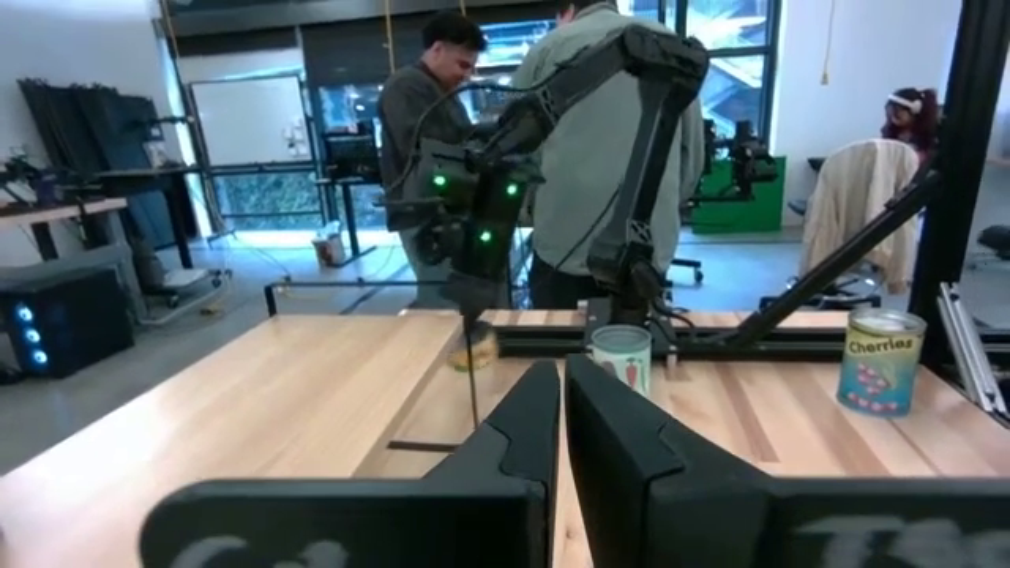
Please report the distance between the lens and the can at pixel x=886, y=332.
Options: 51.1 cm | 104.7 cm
51.1 cm
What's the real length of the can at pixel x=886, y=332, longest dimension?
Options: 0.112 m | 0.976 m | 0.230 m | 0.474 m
0.112 m
